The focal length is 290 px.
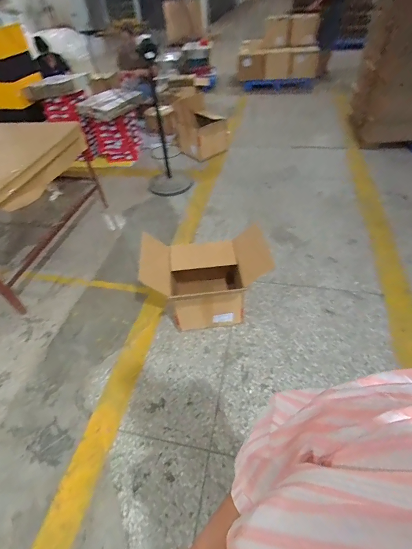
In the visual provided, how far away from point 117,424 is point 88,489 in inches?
9.70

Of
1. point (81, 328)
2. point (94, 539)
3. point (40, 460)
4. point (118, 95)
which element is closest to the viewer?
point (94, 539)

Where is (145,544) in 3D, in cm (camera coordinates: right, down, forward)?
(-21.2, 94.9, 103.3)

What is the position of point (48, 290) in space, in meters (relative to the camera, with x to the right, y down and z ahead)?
(-1.029, 0.106, 1.913)

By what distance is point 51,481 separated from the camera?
1202 mm

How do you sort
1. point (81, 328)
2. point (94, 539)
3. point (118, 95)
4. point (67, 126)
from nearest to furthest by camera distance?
1. point (94, 539)
2. point (81, 328)
3. point (67, 126)
4. point (118, 95)

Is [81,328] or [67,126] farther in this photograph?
[67,126]

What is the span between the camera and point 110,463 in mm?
1229

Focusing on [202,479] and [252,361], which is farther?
[252,361]

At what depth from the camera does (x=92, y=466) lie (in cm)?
121.1

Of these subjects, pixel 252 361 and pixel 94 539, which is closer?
pixel 94 539

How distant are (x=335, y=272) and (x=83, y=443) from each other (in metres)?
1.632

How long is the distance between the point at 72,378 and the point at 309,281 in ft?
4.805

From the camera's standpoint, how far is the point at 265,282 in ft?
5.997

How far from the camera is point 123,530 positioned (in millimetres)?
1077

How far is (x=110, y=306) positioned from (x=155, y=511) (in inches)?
40.43

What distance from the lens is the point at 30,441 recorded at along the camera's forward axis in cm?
130.3

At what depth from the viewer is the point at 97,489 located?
1.174 m

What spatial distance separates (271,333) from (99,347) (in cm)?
94.5

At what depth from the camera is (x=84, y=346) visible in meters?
1.603

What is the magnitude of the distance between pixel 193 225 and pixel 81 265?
34.37 inches

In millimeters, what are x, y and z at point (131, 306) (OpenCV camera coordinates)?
(-438, 190, 1714)

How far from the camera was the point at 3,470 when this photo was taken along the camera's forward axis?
1.245 metres
